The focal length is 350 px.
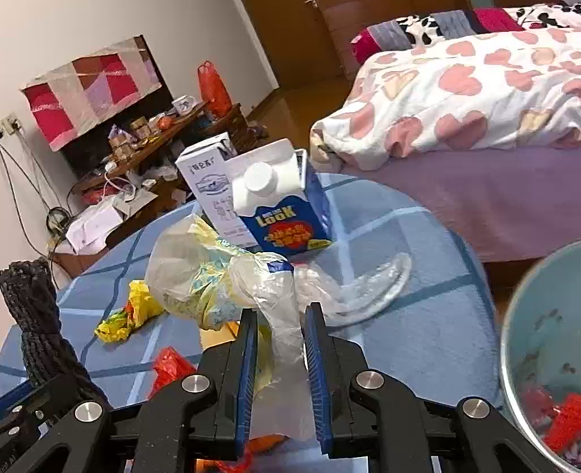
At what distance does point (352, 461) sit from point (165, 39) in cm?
283.1

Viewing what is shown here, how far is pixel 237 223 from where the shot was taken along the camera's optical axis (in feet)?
1.287

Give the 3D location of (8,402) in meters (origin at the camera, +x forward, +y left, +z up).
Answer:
(0.145, 0.172, -0.105)

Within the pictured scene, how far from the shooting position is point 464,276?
24.6 cm

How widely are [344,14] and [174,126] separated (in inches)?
83.47

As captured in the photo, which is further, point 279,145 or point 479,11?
point 479,11

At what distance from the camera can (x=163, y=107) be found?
1969mm

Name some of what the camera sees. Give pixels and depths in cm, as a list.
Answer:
- blue-and-white carton (281, 208): 33.0 cm

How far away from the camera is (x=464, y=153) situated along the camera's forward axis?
2.166 ft

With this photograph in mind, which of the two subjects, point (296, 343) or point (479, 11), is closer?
point (296, 343)

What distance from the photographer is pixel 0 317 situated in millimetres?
1107

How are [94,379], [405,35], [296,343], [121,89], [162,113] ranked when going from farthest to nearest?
[162,113] → [121,89] → [405,35] → [94,379] → [296,343]

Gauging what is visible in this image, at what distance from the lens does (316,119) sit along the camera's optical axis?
2.770 metres

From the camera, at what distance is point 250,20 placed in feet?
11.407

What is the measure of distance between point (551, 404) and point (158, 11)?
303.2cm

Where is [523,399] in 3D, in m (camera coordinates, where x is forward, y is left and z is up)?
(0.289, -0.254, -0.178)

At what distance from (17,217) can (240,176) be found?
150.0 cm

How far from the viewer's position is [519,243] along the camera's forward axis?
0.717 m
